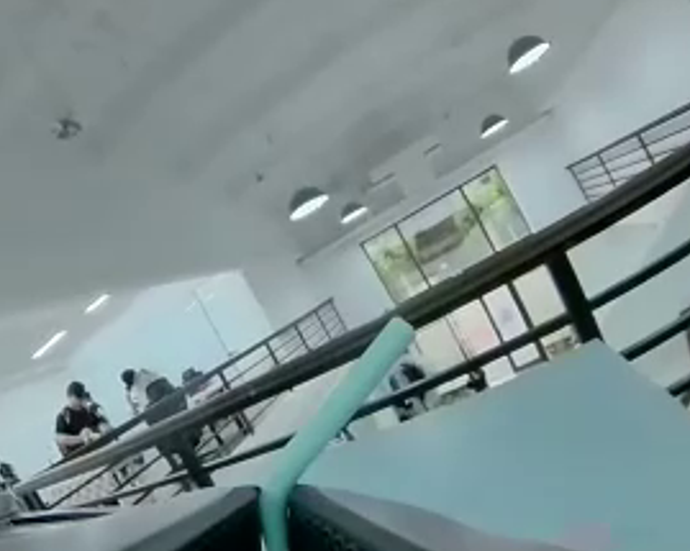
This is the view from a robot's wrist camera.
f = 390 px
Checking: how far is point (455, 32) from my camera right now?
Looks like 4938 mm.

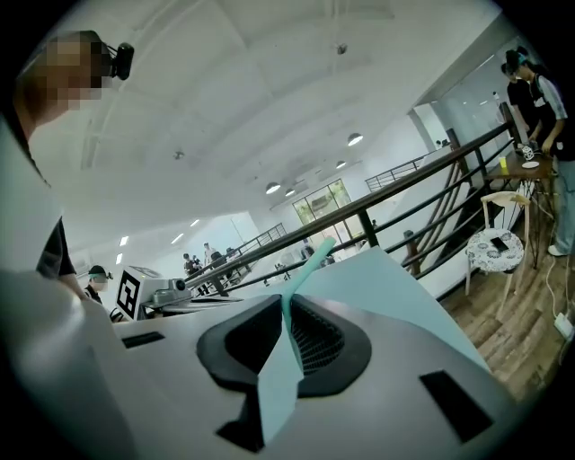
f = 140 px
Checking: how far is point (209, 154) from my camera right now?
Looks like 3130 mm.

